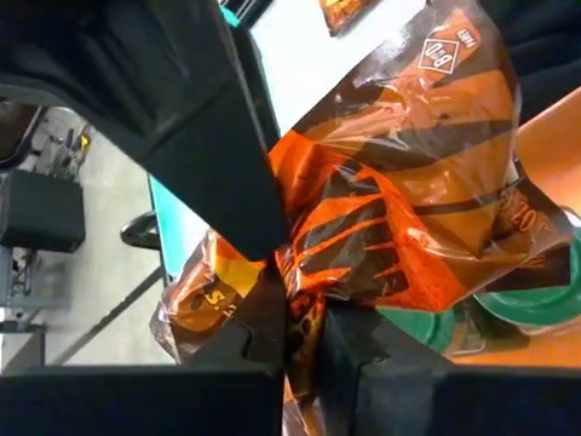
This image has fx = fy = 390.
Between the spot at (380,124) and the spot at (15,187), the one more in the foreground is the spot at (380,124).
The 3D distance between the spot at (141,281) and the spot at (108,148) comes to 140cm.
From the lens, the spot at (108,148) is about 315cm away.
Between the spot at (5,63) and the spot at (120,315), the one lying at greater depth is the spot at (120,315).
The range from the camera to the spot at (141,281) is 234cm.
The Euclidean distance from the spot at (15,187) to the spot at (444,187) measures 366cm.
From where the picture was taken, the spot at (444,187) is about 8cm away.
